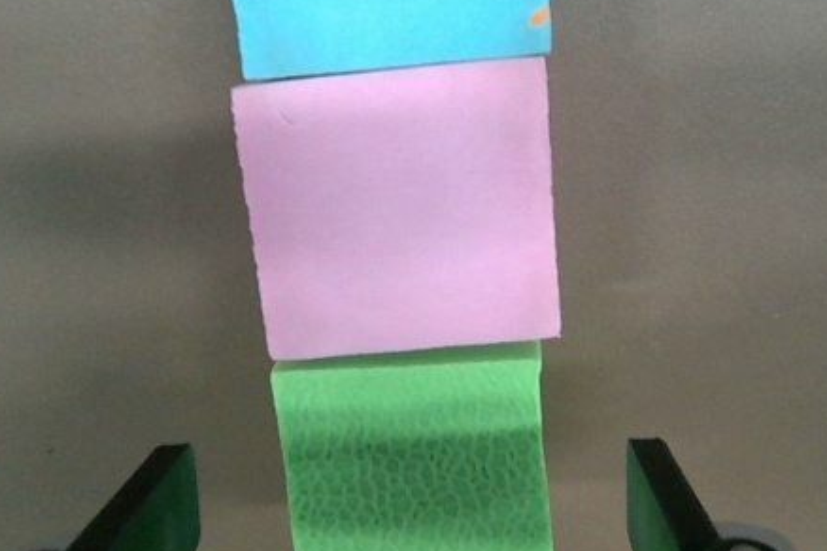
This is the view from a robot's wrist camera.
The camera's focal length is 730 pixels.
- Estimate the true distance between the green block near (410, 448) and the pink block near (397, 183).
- 61 mm
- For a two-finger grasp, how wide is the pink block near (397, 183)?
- 60 mm
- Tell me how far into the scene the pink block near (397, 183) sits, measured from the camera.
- 145 mm
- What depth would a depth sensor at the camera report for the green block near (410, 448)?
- 163 mm
